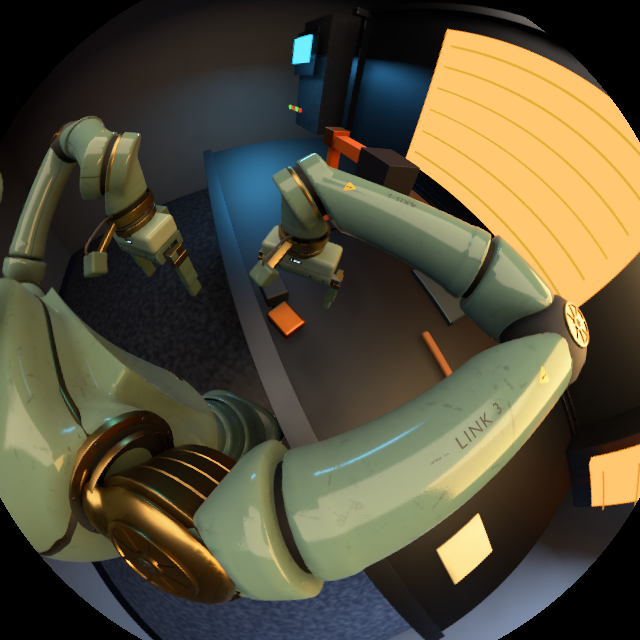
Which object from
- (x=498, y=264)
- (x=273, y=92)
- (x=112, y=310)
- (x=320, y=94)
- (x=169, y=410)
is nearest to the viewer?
(x=498, y=264)

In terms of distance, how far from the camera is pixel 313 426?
44.3cm

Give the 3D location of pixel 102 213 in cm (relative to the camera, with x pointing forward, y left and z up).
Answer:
(159.7, 280.0, 137.1)

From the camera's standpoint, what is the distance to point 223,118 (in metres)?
1.576

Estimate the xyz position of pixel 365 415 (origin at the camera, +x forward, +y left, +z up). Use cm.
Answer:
(46.5, -10.4, -21.8)

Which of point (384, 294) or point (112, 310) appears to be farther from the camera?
point (112, 310)

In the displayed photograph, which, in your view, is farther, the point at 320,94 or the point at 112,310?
the point at 112,310

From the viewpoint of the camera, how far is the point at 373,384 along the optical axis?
0.501m

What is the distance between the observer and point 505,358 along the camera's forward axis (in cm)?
9.8

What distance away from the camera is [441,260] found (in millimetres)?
153

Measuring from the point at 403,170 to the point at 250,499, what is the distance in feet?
1.641

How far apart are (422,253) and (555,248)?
85.5 cm

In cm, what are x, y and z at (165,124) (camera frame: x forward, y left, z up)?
(127.3, 167.0, 211.3)

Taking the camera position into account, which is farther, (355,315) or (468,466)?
(355,315)

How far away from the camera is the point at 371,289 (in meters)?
0.633

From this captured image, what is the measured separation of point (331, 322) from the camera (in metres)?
0.567

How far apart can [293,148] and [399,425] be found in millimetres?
1597

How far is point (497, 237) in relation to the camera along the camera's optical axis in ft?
0.448

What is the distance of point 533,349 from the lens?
0.298 ft

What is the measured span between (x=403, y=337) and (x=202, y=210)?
98.34 inches

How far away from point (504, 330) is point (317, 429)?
40.9cm

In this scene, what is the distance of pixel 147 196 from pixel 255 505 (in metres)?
0.299

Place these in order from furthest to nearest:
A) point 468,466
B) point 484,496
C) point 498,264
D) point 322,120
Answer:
point 322,120 → point 484,496 → point 498,264 → point 468,466
